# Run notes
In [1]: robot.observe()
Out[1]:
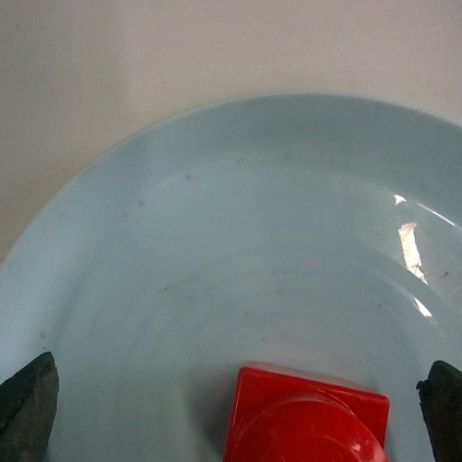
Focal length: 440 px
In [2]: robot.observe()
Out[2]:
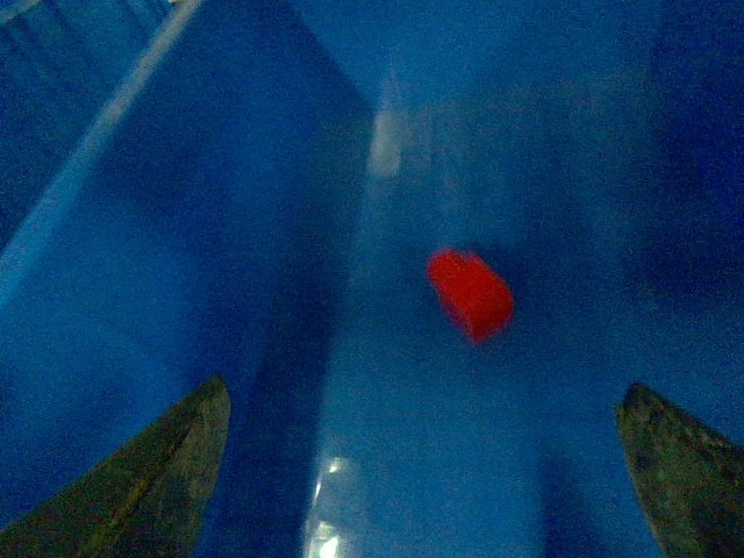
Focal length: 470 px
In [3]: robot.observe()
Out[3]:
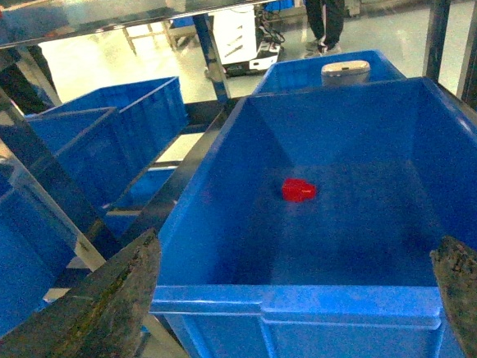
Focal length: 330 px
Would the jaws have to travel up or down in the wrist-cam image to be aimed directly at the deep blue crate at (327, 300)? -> Down.
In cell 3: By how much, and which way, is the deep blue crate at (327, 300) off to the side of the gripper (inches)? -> Right by 1.3 in.
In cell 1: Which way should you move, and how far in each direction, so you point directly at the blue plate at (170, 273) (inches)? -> Left by 0.7 in, up by 0.2 in.
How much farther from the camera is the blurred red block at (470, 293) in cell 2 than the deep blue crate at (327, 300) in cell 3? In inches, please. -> 2.4 in.
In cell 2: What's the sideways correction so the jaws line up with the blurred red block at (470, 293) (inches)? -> Right by 1.7 in.
